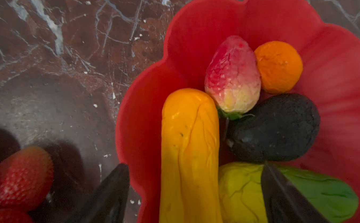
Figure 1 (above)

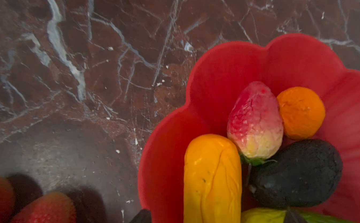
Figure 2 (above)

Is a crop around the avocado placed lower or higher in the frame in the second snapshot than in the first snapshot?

lower

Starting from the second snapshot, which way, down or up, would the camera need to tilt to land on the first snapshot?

down

